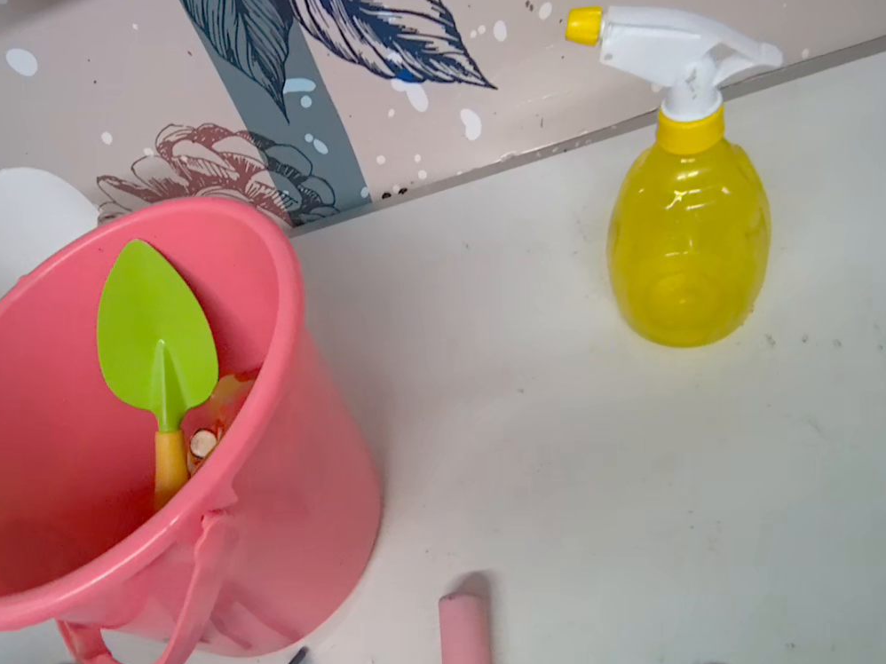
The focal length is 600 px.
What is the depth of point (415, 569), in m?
0.357
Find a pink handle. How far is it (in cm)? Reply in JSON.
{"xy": [463, 617], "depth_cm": 31.1}
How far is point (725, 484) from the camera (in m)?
0.327
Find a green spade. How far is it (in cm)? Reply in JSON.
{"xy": [155, 332], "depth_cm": 36.8}
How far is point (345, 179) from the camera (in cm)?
60.0
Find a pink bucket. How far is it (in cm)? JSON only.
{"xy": [19, 535], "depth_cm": 30.4}
